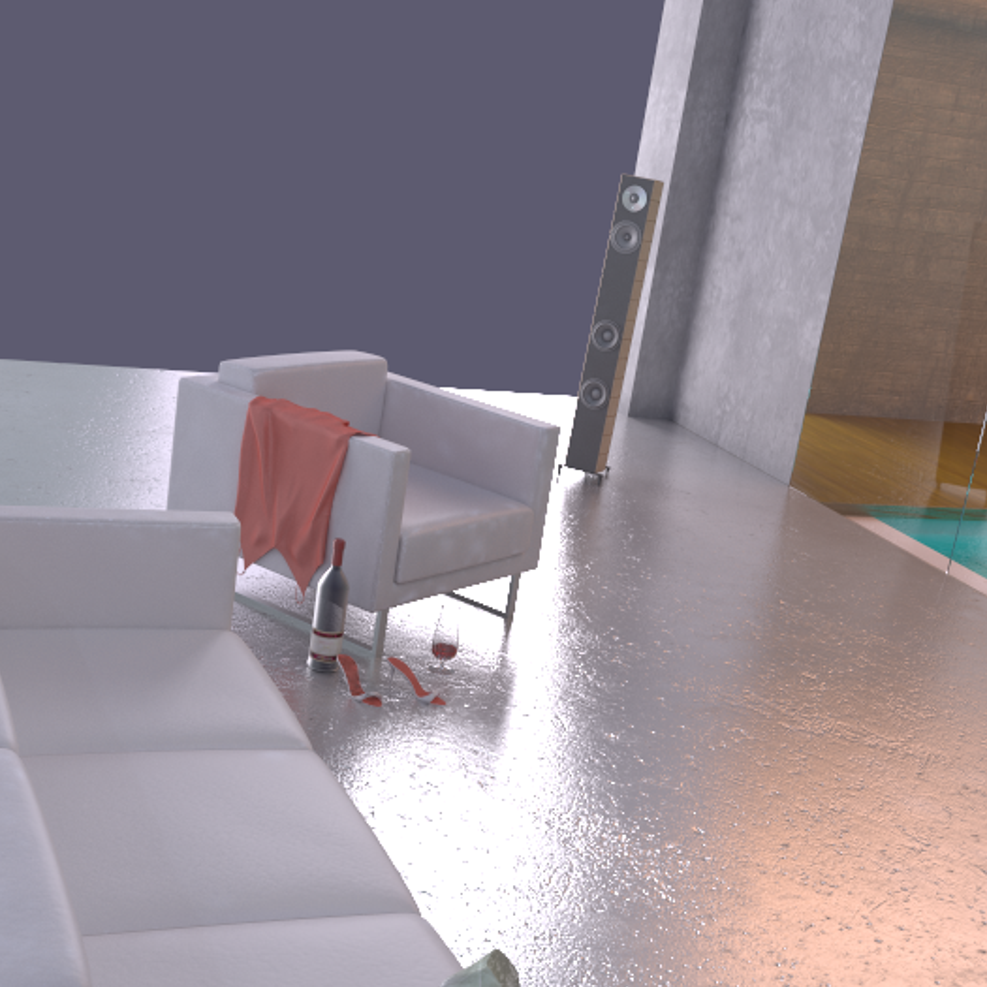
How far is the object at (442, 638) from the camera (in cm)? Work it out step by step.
Opposite edges: (442, 606), (442, 670)
Actual size ≈ 21.3 cm
Size in the image = 670 − 606 = 64 px
Focal length ≈ 1670 px
Depth = focal length × actual size ÷ size in the image = 1670 × 21.3 ÷ 64 = 555.8 cm
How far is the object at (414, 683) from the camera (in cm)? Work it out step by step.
Opposite edges: (387, 656), (438, 705)
Actual size ≈ 22.5 cm
Size in the image = √((438 − 387)² + (705 − 656)²) = 71 px
Depth = focal length × actual size ÷ size in the image = 1670 × 22.5 ÷ 71 = 529.2 cm
